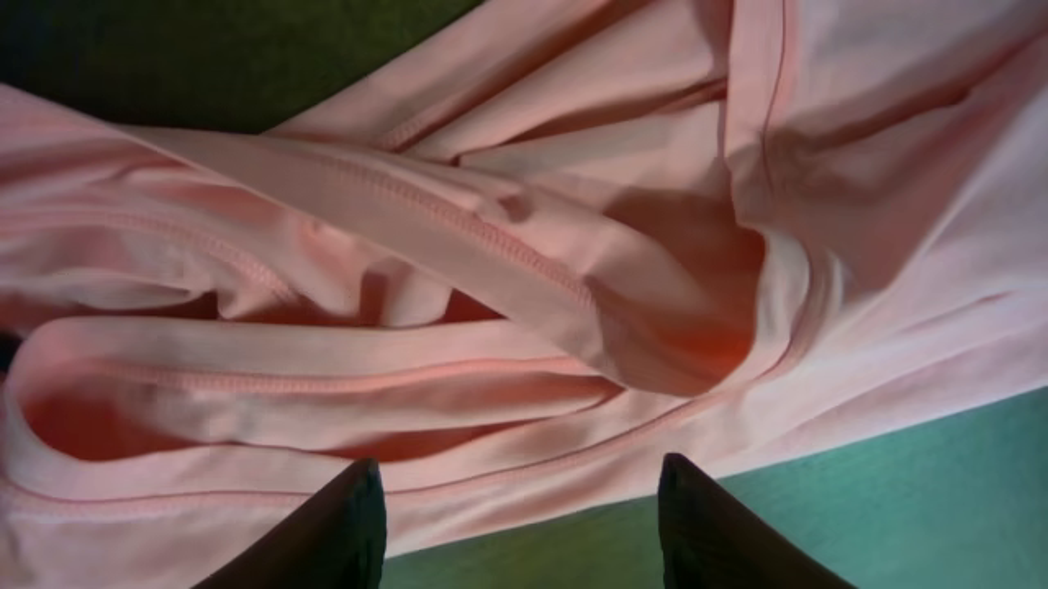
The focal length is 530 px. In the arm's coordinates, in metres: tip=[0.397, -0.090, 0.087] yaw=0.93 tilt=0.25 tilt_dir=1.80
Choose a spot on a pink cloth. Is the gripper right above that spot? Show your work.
Pink cloth: at (649, 231)
Going straight down, the gripper lands at: (481, 329)
Offset right in the image ≈ 0.059 m
Offset up in the image ≈ 0.031 m
Image right, in the arm's axes = (cos(yaw), sin(yaw)) = (cos(0.93), sin(0.93)) = (0.598, 0.802)
Image up, in the arm's axes = (-sin(yaw), cos(yaw)) = (-0.802, 0.598)
Move = offset right × image right + offset up × image up = 0.059 × (0.598, 0.802) + 0.031 × (-0.802, 0.598) = (0.010, 0.066) m
New position = tip + move = (0.397, -0.090) + (0.010, 0.066) = (0.407, -0.024) m
Distance to move = √(0.010² + 0.066²) = 0.067 m
Lined up (within 0.02 m)? 0.067 ≥ 0.02, so no
